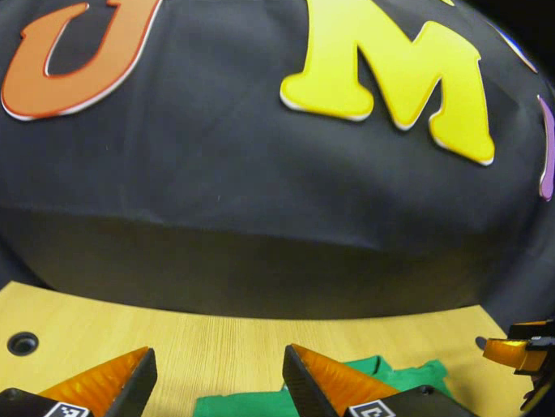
From this vantage point, how far off is the wooden table @ (195, 346)?
A: 4.1 cm
B: 15.0 cm
C: 28.6 cm
D: 7.9 cm
C
Need the farther of the black cloth wall @ (228, 217) and the spot at pixel (144, 352) from the camera.
A: the spot at pixel (144, 352)
B: the black cloth wall @ (228, 217)
B
Calculate the distance from the wooden table @ (195, 346) to the black cloth wall @ (228, 217).
A: 67.9 cm
B: 37.3 cm
C: 20.5 cm
C
Is the spot at pixel (319, 313) nearer the camera than the spot at pixel (168, 97), or is it the reverse?
A: the spot at pixel (168, 97)
B: the spot at pixel (319, 313)
A
